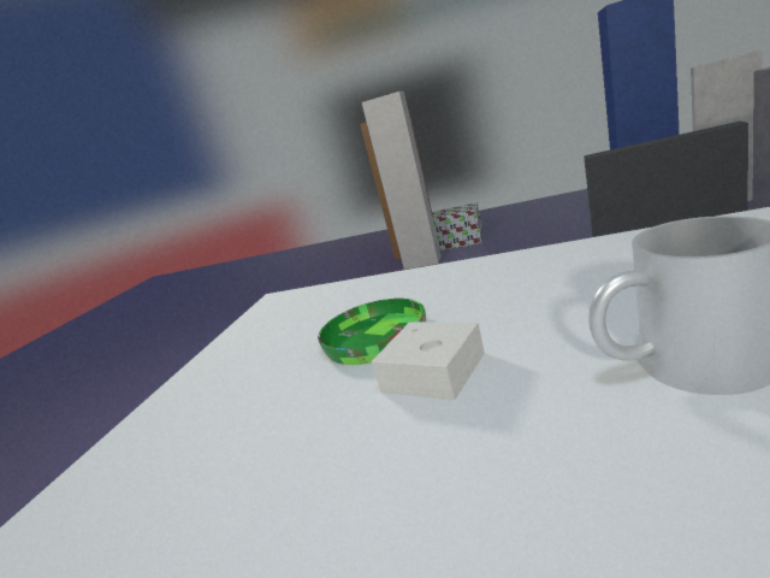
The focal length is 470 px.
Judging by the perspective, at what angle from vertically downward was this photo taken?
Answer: 71°.
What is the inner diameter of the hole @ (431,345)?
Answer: 0.02 m.
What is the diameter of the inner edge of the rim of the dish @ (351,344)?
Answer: 0.11 m.
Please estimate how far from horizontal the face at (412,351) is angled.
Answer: 0°.
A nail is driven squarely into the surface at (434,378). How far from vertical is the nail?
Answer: 90°.
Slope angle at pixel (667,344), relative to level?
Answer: 90°.
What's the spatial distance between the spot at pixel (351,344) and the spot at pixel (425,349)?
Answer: 0.12 m.
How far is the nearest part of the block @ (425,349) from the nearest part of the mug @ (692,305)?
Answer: 0.09 m.
